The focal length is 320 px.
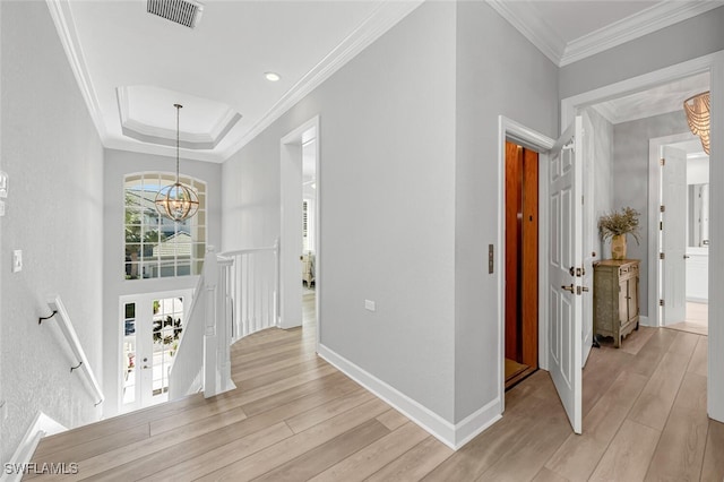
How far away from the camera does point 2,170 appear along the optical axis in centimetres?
151

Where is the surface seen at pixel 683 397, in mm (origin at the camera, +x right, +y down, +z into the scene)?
(2418, 1177, 2373)

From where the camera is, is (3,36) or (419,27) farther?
(419,27)

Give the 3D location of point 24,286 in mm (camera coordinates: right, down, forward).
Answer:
(-1857, 252, 1736)

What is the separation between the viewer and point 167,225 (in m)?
6.39

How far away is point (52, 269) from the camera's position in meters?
2.29

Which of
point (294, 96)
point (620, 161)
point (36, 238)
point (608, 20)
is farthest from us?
point (620, 161)

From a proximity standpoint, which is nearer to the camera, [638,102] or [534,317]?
[534,317]

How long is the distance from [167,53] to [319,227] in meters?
2.11

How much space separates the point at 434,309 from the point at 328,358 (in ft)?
4.79

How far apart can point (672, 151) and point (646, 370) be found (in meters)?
3.11

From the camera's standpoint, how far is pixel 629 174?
169 inches

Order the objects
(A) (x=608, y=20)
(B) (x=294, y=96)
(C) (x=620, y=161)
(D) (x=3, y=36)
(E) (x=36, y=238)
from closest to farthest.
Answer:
(D) (x=3, y=36), (E) (x=36, y=238), (A) (x=608, y=20), (B) (x=294, y=96), (C) (x=620, y=161)

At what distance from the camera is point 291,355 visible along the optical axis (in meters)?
3.16

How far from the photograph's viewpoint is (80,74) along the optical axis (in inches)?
121

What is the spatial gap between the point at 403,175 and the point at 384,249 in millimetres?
571

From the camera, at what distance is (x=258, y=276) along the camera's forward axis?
3938 millimetres

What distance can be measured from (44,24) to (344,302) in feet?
9.40

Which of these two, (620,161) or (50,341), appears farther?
(620,161)

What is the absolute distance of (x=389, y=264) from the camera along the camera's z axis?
7.79 feet

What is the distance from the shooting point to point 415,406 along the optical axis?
213cm

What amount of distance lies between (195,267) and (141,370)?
82.9 inches

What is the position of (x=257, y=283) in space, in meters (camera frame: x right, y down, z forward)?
(-1.30, 0.53, 3.93)
